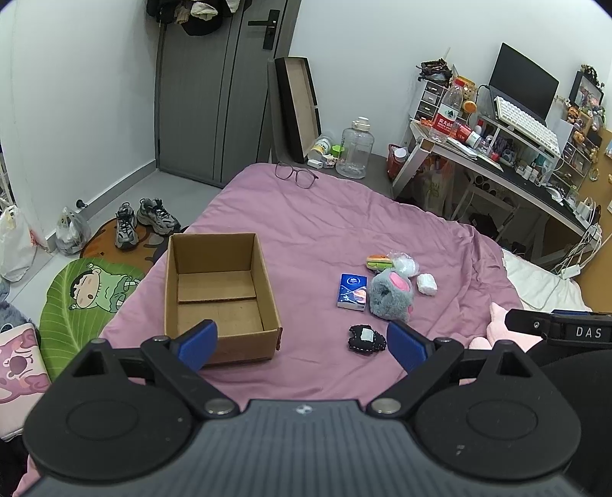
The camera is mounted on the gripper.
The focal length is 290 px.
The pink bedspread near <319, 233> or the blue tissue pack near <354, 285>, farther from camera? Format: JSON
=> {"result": "pink bedspread"}
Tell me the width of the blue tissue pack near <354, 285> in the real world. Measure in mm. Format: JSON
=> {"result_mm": 53}
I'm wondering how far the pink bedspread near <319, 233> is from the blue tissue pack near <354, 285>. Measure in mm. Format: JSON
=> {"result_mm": 188}
